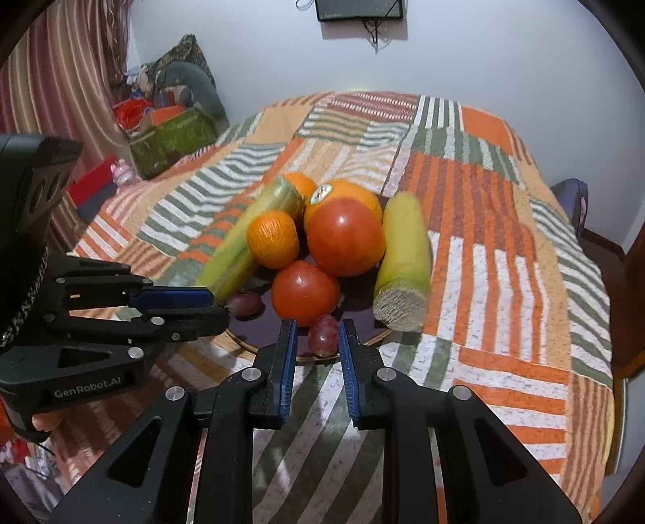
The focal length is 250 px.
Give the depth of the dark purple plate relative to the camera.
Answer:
17.5 centimeters
